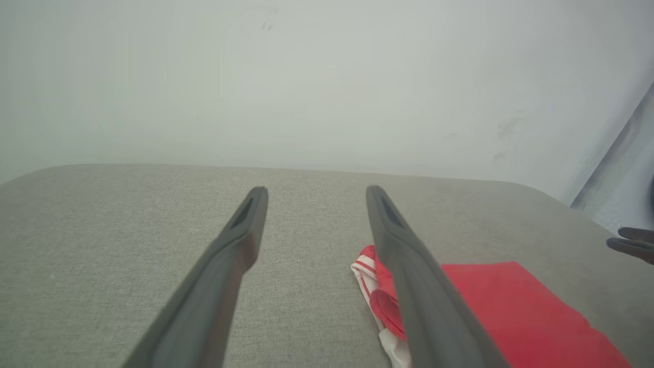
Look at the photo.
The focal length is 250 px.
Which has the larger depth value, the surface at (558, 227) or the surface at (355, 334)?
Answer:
the surface at (558, 227)
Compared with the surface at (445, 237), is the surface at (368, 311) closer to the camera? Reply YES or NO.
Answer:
YES
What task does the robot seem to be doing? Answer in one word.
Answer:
folding
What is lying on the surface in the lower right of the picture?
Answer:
red cloth with white trim
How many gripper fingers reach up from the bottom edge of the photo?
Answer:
two
